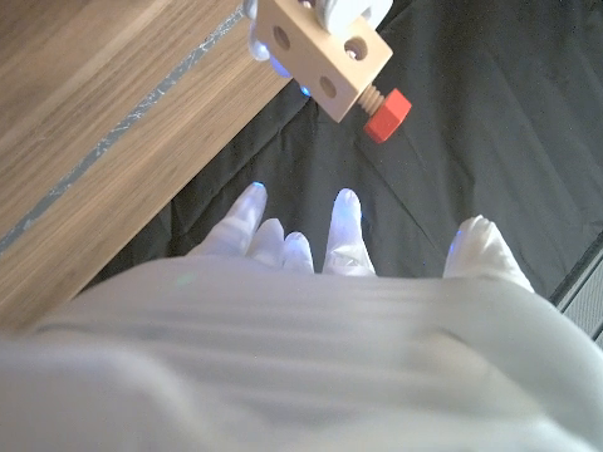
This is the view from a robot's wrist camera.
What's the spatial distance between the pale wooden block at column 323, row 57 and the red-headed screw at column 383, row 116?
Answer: Approx. 3.9 cm.
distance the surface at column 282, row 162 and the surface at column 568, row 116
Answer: Approx. 74.2 cm.
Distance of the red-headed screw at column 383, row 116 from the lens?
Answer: Approx. 13.8 cm.
